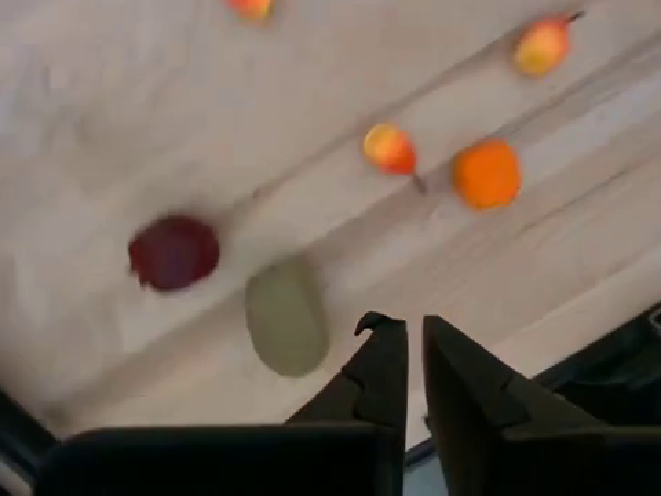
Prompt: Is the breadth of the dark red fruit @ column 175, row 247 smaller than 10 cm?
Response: Yes

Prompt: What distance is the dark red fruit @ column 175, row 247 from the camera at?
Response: About 24.1 cm

